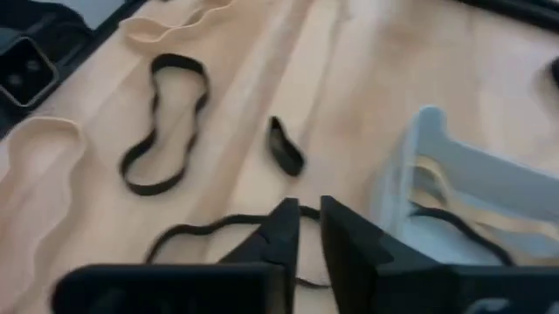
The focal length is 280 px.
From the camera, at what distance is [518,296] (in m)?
0.035

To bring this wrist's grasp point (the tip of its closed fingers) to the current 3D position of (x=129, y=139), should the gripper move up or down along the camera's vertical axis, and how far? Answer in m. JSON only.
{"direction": "up", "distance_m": 0.034}

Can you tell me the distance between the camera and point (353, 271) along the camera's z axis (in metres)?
0.068

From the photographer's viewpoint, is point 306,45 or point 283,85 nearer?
point 283,85

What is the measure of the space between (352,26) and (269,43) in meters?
0.125

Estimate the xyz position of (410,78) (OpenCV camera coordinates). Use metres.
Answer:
(0.156, -0.097, 0.341)

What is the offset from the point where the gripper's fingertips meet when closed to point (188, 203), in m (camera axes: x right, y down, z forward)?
(-0.082, 0.017, 0.109)

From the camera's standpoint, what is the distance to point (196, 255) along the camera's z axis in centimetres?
20.1

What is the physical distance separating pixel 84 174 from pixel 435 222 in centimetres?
29.0

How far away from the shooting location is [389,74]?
33.8 centimetres

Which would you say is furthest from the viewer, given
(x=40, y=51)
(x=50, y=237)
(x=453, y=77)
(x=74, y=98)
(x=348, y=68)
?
(x=453, y=77)

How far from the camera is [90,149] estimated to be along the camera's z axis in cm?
22.6

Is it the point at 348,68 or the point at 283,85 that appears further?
the point at 348,68

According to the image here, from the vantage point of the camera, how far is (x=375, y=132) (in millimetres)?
288

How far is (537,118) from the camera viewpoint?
0.346 meters

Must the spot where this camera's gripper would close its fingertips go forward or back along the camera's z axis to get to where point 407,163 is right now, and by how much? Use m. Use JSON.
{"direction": "forward", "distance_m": 0.069}

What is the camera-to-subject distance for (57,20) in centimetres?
25.6

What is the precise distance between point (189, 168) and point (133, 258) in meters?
0.077

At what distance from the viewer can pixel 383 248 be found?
64 mm

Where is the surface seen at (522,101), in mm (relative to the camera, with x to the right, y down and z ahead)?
(308, -72, 357)

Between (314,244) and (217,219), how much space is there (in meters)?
0.077

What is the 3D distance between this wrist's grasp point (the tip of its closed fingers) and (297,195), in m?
0.130

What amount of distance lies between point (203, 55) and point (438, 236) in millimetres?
286

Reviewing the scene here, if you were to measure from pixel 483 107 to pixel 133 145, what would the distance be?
0.385 meters

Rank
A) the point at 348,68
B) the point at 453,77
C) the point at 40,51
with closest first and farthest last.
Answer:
the point at 40,51 → the point at 348,68 → the point at 453,77

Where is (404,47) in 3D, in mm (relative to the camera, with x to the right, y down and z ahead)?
(163, -146, 371)

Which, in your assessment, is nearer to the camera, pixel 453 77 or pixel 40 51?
pixel 40 51
